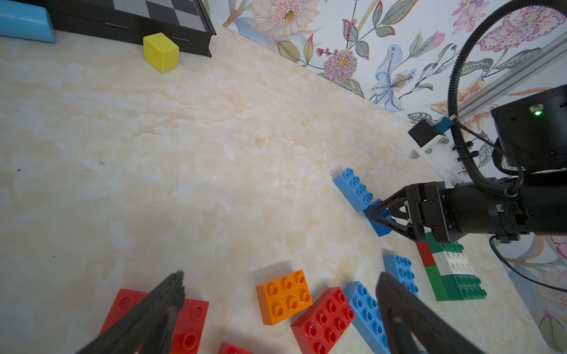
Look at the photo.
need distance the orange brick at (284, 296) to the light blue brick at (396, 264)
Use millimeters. approx. 181 millimeters
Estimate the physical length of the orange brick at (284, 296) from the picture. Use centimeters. approx. 4.9 centimeters
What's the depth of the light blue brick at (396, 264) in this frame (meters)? approx. 0.275 meters
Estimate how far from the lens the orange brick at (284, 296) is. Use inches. approx. 7.3 inches
